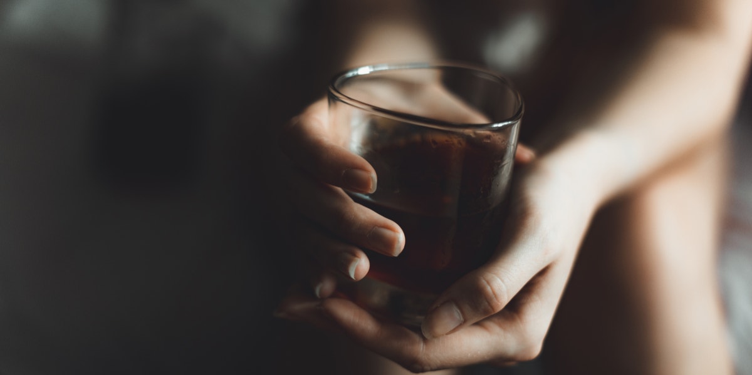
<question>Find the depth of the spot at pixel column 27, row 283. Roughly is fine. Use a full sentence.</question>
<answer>The spot at pixel column 27, row 283 lies at roughly 40 centimeters from the camera.</answer>
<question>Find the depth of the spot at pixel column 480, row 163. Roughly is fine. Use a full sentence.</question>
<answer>The spot at pixel column 480, row 163 lies at roughly 27 centimeters from the camera.</answer>
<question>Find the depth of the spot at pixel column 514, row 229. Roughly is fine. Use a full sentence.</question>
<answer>The spot at pixel column 514, row 229 lies at roughly 30 centimeters from the camera.</answer>
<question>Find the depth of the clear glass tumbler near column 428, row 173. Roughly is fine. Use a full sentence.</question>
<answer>The clear glass tumbler near column 428, row 173 lies at roughly 27 centimeters from the camera.</answer>
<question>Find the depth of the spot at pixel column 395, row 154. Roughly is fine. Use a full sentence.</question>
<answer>The spot at pixel column 395, row 154 lies at roughly 28 centimeters from the camera.</answer>
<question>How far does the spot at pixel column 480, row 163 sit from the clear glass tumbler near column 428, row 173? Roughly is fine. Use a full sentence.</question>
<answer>distance from the clear glass tumbler near column 428, row 173 to the spot at pixel column 480, row 163 is roughly 2 centimeters</answer>
